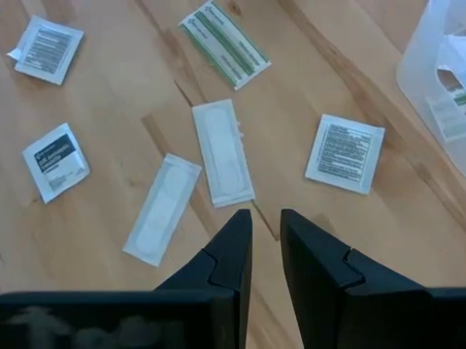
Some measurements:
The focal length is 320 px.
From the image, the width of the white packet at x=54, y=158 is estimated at 50 millimetres.
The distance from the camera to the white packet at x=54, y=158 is 281 millimetres.
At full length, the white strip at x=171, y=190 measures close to 89 millimetres.
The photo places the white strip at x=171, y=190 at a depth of 265 millimetres.
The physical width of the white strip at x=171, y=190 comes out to 33 millimetres.
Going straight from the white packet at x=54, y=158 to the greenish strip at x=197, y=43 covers 165 millimetres.
